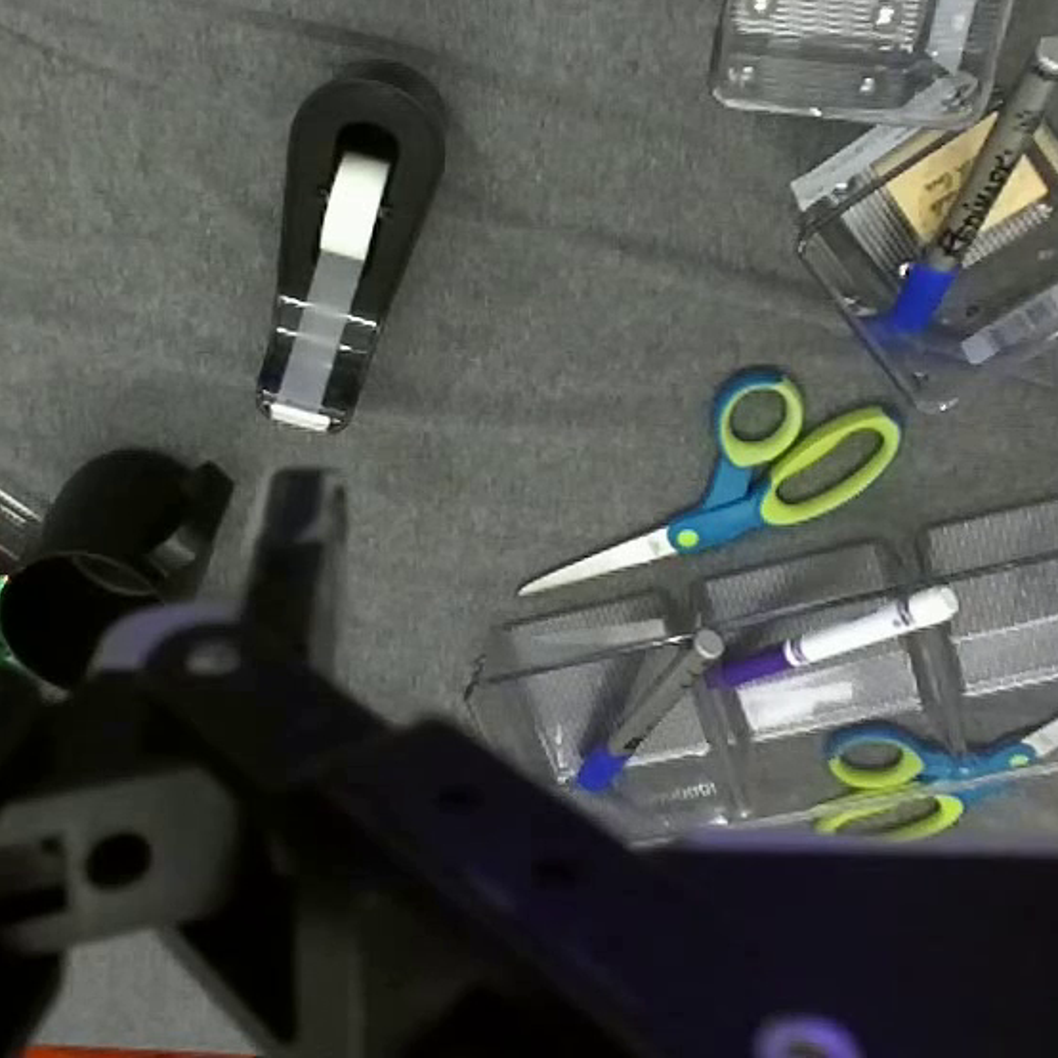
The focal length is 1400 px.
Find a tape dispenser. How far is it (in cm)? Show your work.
Position in the image: (363, 167)
Edge pixels: (282, 238), (409, 254)
Apparent size = √((409 − 282)² + (254 − 238)²) = 128 px
True size ≈ 5.5 cm
Distance from the camera = focal length × true size ÷ apparent size = 1400 × 5.5 ÷ 128 = 60.2 cm
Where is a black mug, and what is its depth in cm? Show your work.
Position in the image: (134, 516)
Edge pixels: (43, 522), (173, 598)
Apparent size = √((173 − 43)² + (598 − 522)²) = 151 px
True size ≈ 6.9 cm
Distance from the camera = focal length × true size ÷ apparent size = 1400 × 6.9 ÷ 151 = 64.0 cm
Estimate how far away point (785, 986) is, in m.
0.074
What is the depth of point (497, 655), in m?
0.750
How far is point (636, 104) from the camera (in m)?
0.609
